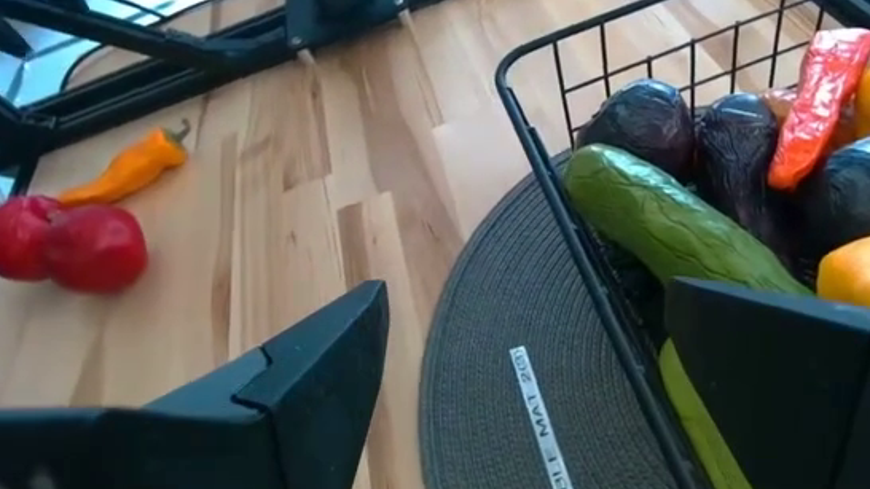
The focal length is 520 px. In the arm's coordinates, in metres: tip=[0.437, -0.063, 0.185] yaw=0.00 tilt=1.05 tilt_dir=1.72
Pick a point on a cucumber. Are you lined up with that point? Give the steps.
Cucumber: at (671, 226)
Spot straight below the gripper: (595, 479)
Error right in the image ~ 0.045 m
Error up in the image ~ 0.064 m
Image right, in the arm's axes = (cos(yaw), sin(yaw)) = (cos(0.00), sin(0.00)) = (1.000, 0.000)
Image up, in the arm's axes = (-sin(yaw), cos(yaw)) = (0.000, 1.000)
Move = error right * image right + error up * image up = 0.045 * (1.000, 0.000) + 0.064 * (0.000, 1.000) = (0.045, 0.064) m
Target = tip + move = (0.437, -0.063) + (0.045, 0.064) = (0.482, 0.001) m
Distance to move = sqrt(0.045**2 + 0.064**2) = 0.078 m
Lined up (within 0.02 m)? 0.078 >= 0.02, so no
